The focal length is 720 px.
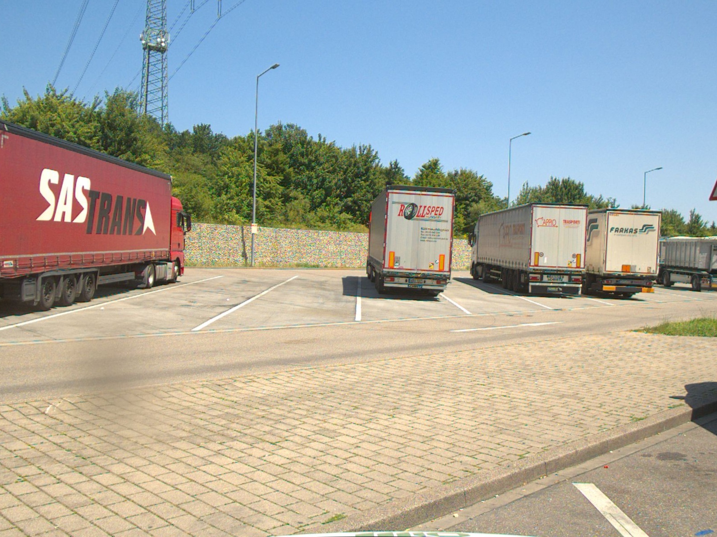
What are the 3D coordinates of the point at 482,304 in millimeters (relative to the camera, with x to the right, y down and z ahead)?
(4427, 1242, 25700)

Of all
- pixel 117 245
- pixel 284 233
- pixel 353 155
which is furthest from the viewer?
pixel 353 155

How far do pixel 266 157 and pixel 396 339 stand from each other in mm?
43004

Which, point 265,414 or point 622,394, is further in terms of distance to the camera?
point 622,394

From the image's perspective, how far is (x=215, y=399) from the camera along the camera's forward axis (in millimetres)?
7291

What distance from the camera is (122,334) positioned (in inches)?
566

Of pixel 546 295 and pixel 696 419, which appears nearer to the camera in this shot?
pixel 696 419

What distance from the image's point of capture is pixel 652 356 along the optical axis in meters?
11.2

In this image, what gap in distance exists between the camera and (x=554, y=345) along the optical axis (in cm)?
1240

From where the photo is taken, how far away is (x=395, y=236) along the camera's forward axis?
87.3ft

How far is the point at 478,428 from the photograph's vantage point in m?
6.23

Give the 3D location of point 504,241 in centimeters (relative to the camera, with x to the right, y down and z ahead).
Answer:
(761, -133, 3762)

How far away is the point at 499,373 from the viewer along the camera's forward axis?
9.28 meters

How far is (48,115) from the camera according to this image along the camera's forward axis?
42681mm

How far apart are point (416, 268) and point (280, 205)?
28.7 m

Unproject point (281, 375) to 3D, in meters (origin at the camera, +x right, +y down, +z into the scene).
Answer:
(-0.90, 1.20, 8.50)

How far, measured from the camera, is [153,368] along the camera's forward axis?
983 cm

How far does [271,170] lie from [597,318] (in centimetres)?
3772

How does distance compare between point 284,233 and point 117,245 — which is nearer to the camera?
point 117,245

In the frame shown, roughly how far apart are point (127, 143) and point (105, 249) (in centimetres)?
2638

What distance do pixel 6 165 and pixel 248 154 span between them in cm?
3849

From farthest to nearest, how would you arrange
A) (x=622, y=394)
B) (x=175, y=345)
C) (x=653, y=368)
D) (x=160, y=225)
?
(x=160, y=225), (x=175, y=345), (x=653, y=368), (x=622, y=394)

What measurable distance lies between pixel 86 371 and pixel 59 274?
9.65m
